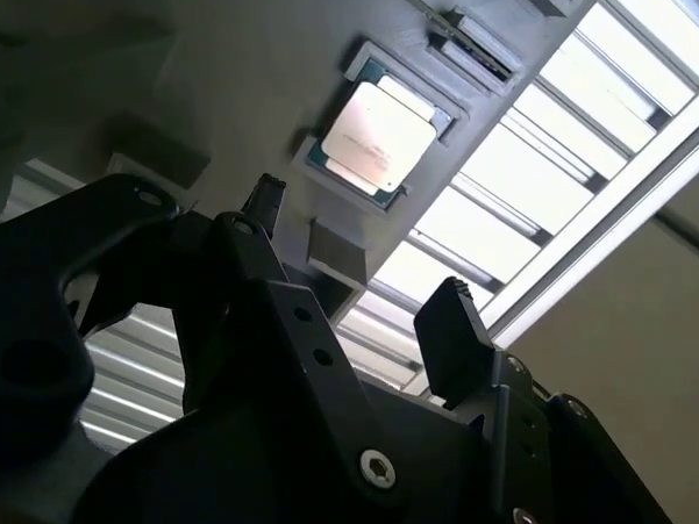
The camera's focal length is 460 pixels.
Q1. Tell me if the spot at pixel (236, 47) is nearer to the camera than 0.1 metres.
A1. No.

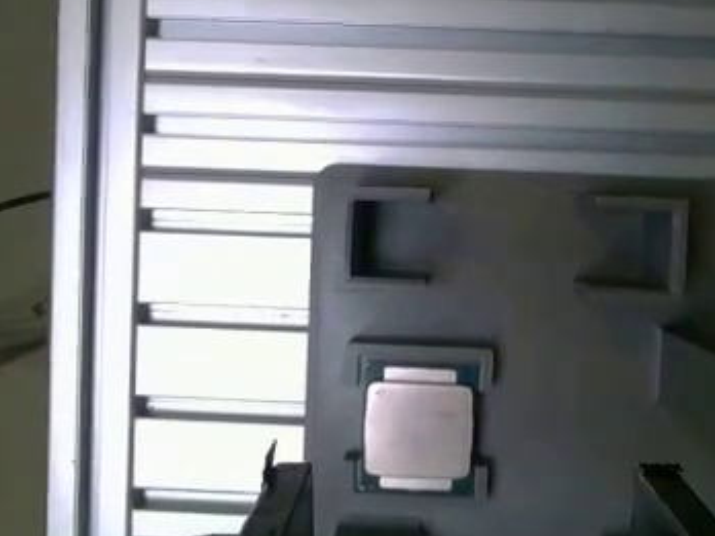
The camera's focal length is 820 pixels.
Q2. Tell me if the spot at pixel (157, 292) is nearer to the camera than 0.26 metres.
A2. No.

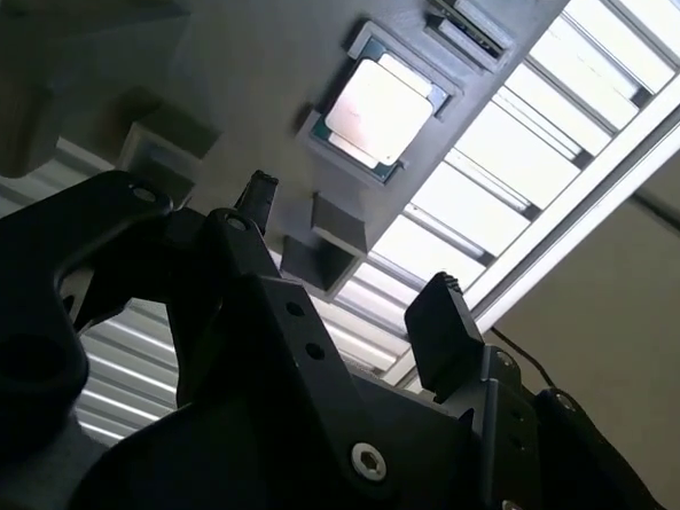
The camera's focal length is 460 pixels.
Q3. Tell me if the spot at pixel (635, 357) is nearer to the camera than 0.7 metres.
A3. No.

